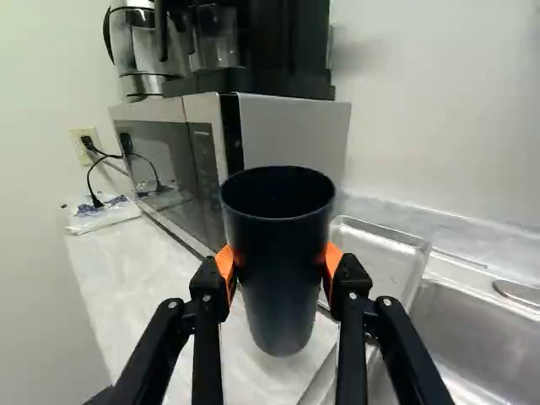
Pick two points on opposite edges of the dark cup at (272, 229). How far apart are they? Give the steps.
Actual size ≈ 15.6 cm
Edges: (255, 341), (282, 166)
Apparent size = √((282 - 255)² + (341 - 166)²) = 177 px
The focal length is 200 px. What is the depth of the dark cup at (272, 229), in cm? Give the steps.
Distance from the camera = focal length × actual size / apparent size = 200 × 15.6 / 177 = 17.6 cm
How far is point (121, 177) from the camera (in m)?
0.702
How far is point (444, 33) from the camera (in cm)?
37.0
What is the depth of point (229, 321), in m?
0.312
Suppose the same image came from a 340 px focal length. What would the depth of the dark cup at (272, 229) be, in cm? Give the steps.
Distance from the camera = focal length × actual size / apparent size = 340 × 15.6 / 177 = 30.0 cm
